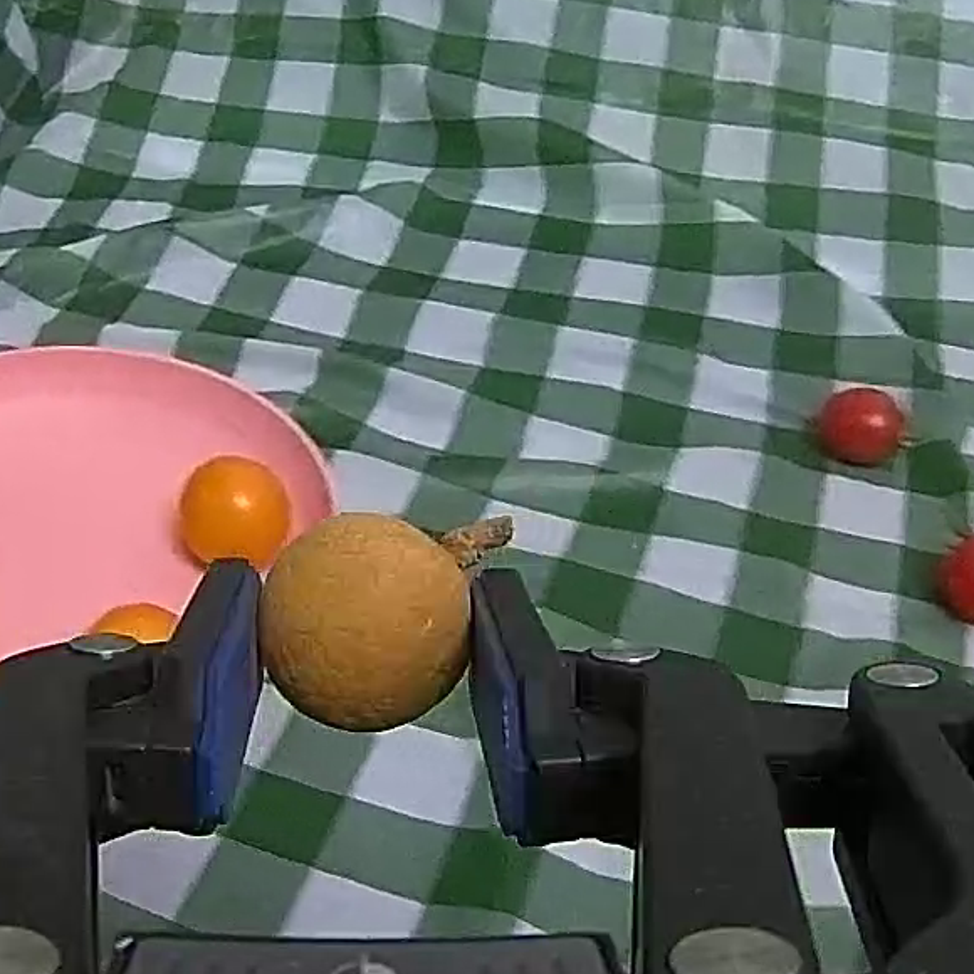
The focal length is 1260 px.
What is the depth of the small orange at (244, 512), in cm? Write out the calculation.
Actual span ≈ 3.7 cm
Edges: (181, 504), (289, 519)
Span in the image = √((289 - 181)² + (519 - 504)²) = 109 px
Distance = focal length · actual span / span in the image = 1260 · 3.7 / 109 = 42.8 cm
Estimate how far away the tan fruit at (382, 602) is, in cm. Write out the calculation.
Actual span ≈ 2.4 cm
Edges: (376, 730), (387, 515)
Span in the image = √((387 - 376)² + (730 - 515)²) = 215 px
Distance = focal length · actual span / span in the image = 1260 · 2.4 / 215 = 14.1 cm
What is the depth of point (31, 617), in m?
0.394
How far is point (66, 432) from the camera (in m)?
0.469
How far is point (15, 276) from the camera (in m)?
0.545
